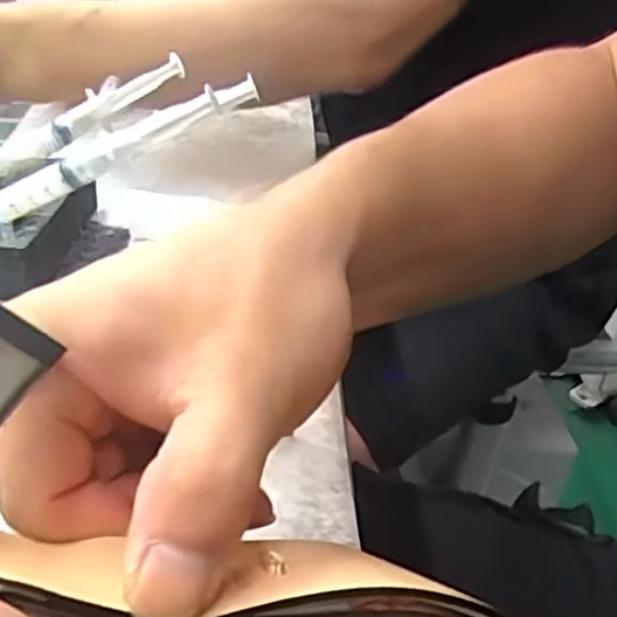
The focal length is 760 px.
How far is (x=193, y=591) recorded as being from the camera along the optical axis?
0.505 ft

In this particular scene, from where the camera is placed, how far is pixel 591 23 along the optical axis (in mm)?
742

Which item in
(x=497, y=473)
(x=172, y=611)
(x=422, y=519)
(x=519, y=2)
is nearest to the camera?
(x=172, y=611)

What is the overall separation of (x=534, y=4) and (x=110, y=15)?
36.9 cm

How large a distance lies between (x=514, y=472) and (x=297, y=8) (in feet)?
2.52

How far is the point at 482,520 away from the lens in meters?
0.49

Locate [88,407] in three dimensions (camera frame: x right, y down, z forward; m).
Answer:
(-0.056, 0.026, 0.191)

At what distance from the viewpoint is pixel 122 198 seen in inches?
21.99

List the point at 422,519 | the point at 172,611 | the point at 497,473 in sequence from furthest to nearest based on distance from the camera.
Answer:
the point at 497,473 > the point at 422,519 > the point at 172,611

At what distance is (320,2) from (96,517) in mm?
447

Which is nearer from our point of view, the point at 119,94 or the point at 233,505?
the point at 233,505

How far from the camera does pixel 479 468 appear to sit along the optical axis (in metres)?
1.08

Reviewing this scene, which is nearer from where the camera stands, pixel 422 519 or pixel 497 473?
pixel 422 519

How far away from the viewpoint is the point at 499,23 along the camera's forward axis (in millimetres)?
679

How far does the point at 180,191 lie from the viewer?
23.11 inches

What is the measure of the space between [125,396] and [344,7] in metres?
0.44

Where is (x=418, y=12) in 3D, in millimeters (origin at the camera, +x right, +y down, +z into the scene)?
(79, -208, 582)

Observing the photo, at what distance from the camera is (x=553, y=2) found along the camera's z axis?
2.306 ft

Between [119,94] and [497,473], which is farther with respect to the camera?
[497,473]

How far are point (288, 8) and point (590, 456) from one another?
1.29 m

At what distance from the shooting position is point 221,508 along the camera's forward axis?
15.7 cm

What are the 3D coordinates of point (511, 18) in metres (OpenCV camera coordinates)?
(0.170, -0.239, 0.684)

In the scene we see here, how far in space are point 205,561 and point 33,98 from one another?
0.47m
